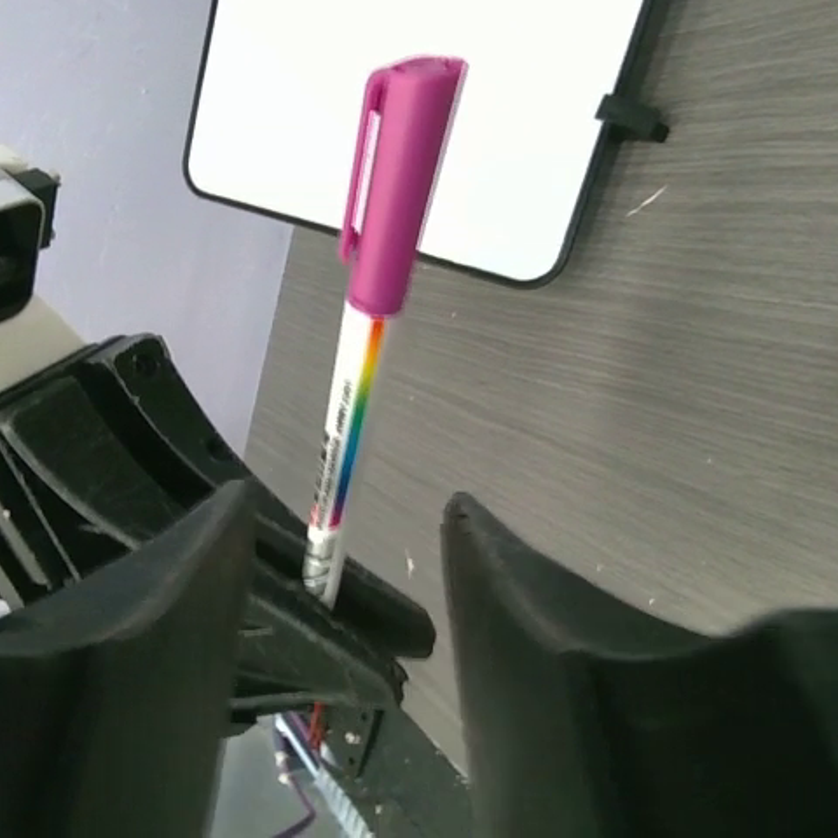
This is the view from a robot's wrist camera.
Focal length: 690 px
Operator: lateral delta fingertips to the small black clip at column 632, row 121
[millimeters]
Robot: 146 mm to the right to line up with the small black clip at column 632, row 121.
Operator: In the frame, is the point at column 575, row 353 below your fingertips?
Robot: No.
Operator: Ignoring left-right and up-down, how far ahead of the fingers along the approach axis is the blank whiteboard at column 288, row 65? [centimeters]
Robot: Close to 38.8 cm.
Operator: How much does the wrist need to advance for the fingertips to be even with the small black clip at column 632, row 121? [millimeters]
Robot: 268 mm.
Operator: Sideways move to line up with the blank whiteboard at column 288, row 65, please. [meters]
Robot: It comes to 0.045 m to the left.
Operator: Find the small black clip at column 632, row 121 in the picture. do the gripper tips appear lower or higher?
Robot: The gripper tips are lower in the picture.
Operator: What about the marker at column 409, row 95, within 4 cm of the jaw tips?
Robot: no
